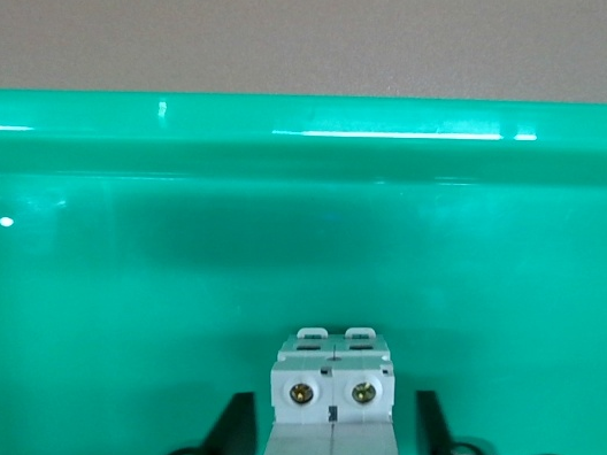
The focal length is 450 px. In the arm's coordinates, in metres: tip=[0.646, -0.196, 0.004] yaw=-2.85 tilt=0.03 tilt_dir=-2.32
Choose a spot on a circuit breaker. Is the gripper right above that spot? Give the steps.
Circuit breaker: at (335, 392)
Spot straight below the gripper: (334, 411)
Offset right in the image ~ 0.001 m
Offset up in the image ~ 0.021 m
Image right, in the arm's axes = (cos(yaw), sin(yaw)) = (cos(-2.85), sin(-2.85)) = (-0.958, -0.287)
Image up, in the arm's axes = (-sin(yaw), cos(yaw)) = (0.287, -0.958)
Move = offset right * image right + offset up * image up = 0.001 * (-0.958, -0.287) + 0.021 * (0.287, -0.958) = (0.005, -0.020) m
Goal = tip + move = (0.646, -0.196) + (0.005, -0.020) = (0.651, -0.216) m
Distance to move = sqrt(0.005**2 + (-0.020)**2) = 0.021 m
Lined up (within 0.02 m)? 0.021 >= 0.02, so no
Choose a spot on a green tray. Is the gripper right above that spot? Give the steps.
Green tray: at (361, 133)
Spot straight below the gripper: (334, 411)
Offset right in the image ~ 0.010 m
Offset up in the image ~ 0.097 m
Image right, in the arm's axes = (cos(yaw), sin(yaw)) = (cos(-2.85), sin(-2.85)) = (-0.958, -0.287)
Image up, in the arm's axes = (-sin(yaw), cos(yaw)) = (0.287, -0.958)
Move = offset right * image right + offset up * image up = 0.010 * (-0.958, -0.287) + 0.097 * (0.287, -0.958) = (0.018, -0.096) m
Goal = tip + move = (0.646, -0.196) + (0.018, -0.096) = (0.664, -0.292) m
Distance to move = sqrt(0.018**2 + (-0.096)**2) = 0.098 m
Lined up (within 0.02 m)? 0.098 >= 0.02, so no
